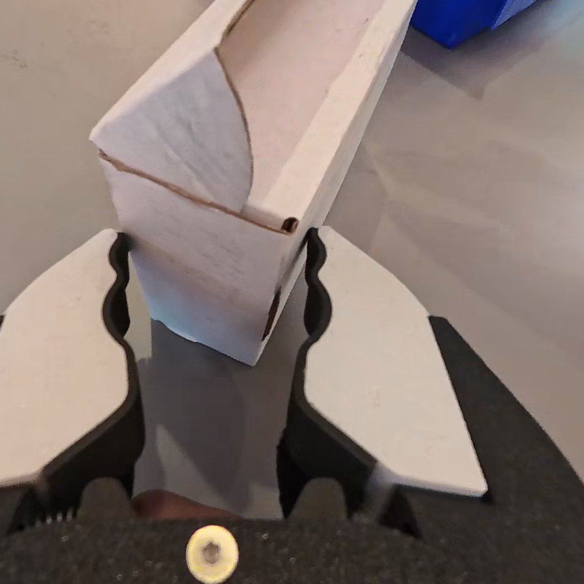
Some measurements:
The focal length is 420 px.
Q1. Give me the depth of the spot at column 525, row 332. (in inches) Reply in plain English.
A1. The spot at column 525, row 332 is at a depth of 9 inches.

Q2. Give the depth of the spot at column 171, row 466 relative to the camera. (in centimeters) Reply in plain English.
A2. The spot at column 171, row 466 is at a depth of 16 centimeters.

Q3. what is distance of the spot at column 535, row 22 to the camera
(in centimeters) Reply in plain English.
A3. The z-distance from the camera to the spot at column 535, row 22 is 34 centimeters.

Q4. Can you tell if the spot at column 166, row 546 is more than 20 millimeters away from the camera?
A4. yes

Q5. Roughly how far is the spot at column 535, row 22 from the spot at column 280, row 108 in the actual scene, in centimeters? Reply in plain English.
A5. Measured in 3D, the distance from the spot at column 535, row 22 to the spot at column 280, row 108 is 33 centimeters.

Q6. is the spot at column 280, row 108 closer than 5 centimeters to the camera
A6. no

